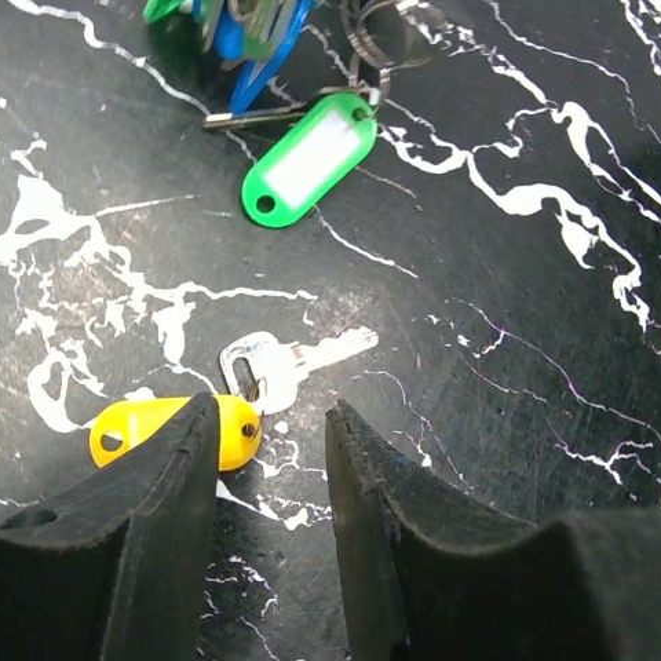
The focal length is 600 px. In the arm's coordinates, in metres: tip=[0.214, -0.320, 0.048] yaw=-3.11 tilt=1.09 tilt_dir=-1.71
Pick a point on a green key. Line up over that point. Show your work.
Green key: pixel (321, 150)
Spot straight below the gripper: (243, 412)
Offset right in the image ≈ 0.020 m
Offset up in the image ≈ 0.079 m
Image right, in the arm's axes = (cos(yaw), sin(yaw)) = (cos(-3.11), sin(-3.11)) = (-1.000, -0.032)
Image up, in the arm's axes = (-sin(yaw), cos(yaw)) = (0.032, -1.000)
Move = offset right * image right + offset up * image up = 0.020 * (-1.000, -0.032) + 0.079 * (0.032, -1.000) = (-0.017, -0.080) m
New position = tip + move = (0.214, -0.320) + (-0.017, -0.080) = (0.197, -0.400) m
Distance to move = sqrt((-0.017)^2 + (-0.080)^2) = 0.082 m
Lined up before the move (within 0.02 m)? 0.082 >= 0.02, so no
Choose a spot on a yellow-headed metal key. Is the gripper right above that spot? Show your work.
Yellow-headed metal key: pixel (130, 420)
Spot straight below the gripper: (243, 412)
Offset right in the image ≈ -0.032 m
Offset up in the image ≈ -0.002 m
Image right, in the arm's axes = (cos(yaw), sin(yaw)) = (cos(-3.11), sin(-3.11)) = (-1.000, -0.032)
Image up, in the arm's axes = (-sin(yaw), cos(yaw)) = (0.032, -1.000)
Move = offset right * image right + offset up * image up = -0.032 * (-1.000, -0.032) + (-0.002) * (0.032, -1.000) = (0.032, 0.003) m
New position = tip + move = (0.214, -0.320) + (0.032, 0.003) = (0.246, -0.317) m
Distance to move = sqrt(0.032^2 + 0.003^2) = 0.032 m
Lined up (within 0.02 m)? 0.032 >= 0.02, so no
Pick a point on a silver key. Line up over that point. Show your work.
Silver key: pixel (284, 364)
Spot straight below the gripper: (243, 412)
Offset right in the image ≈ 0.016 m
Offset up in the image ≈ 0.017 m
Image right, in the arm's axes = (cos(yaw), sin(yaw)) = (cos(-3.11), sin(-3.11)) = (-1.000, -0.032)
Image up, in the arm's axes = (-sin(yaw), cos(yaw)) = (0.032, -1.000)
Move = offset right * image right + offset up * image up = 0.016 * (-1.000, -0.032) + 0.017 * (0.032, -1.000) = (-0.015, -0.018) m
New position = tip + move = (0.214, -0.320) + (-0.015, -0.018) = (0.199, -0.338) m
Distance to move = sqrt((-0.015)^2 + (-0.018)^2) = 0.023 m
Lined up before the move (within 0.02 m)? 0.023 >= 0.02, so no
